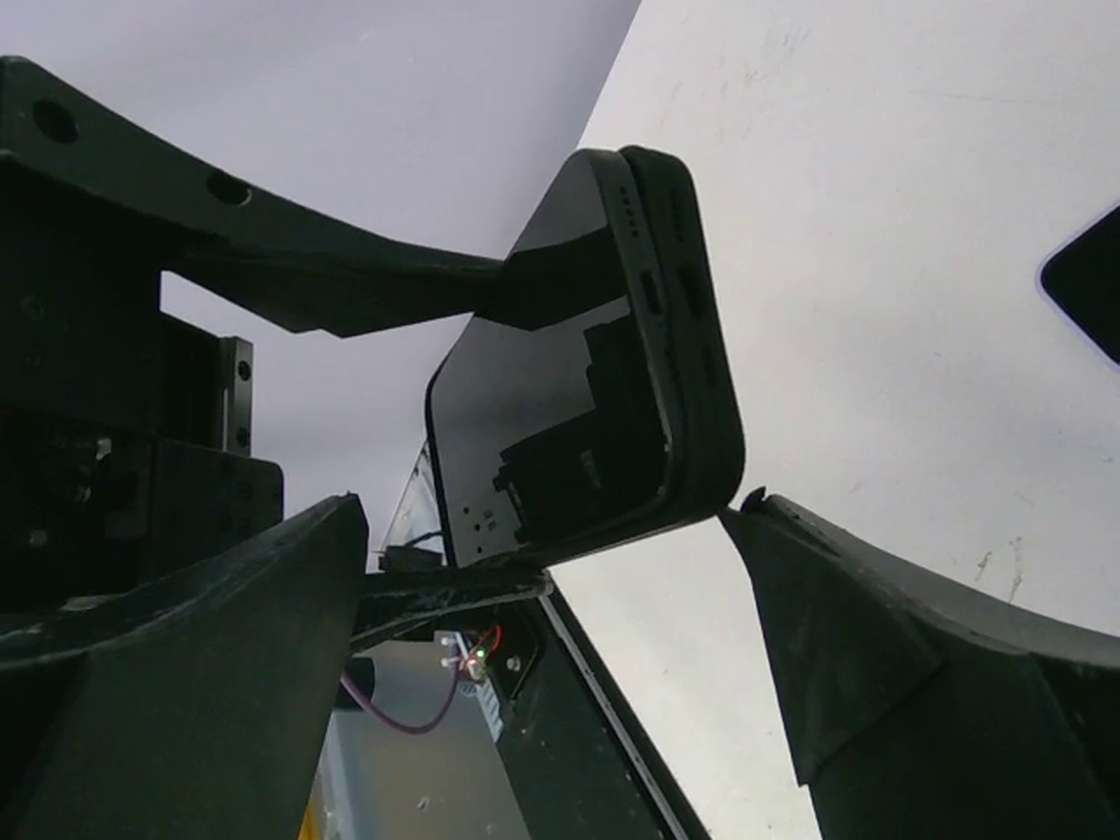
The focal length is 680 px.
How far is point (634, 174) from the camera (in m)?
0.128
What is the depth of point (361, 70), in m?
0.642
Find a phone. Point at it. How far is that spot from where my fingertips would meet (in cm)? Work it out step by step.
Where the fingertips would meet: at (555, 506), depth ≈ 14.9 cm
Phone: at (585, 429), depth ≈ 13.5 cm
Ahead = object depth - fingertip depth = 13.5 - 14.9 = -1.4 cm
Right of the fingertips ≈ 0.6 cm
Down from the fingertips ≈ -1.7 cm
Total distance = sqrt(ahead^2 + right^2 + down^2) = sqrt((-1.4)^2 + 0.6^2 + (-1.7)^2) = 2.3 cm
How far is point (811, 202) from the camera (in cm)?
46.0
